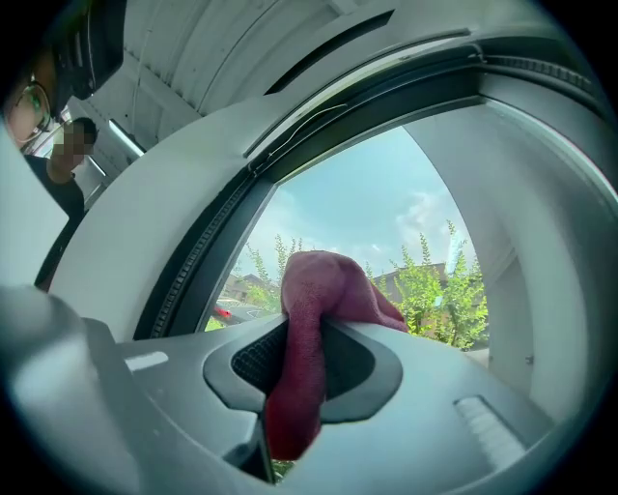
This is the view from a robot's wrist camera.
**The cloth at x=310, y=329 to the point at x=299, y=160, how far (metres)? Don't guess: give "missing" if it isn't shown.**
Around 0.442 m

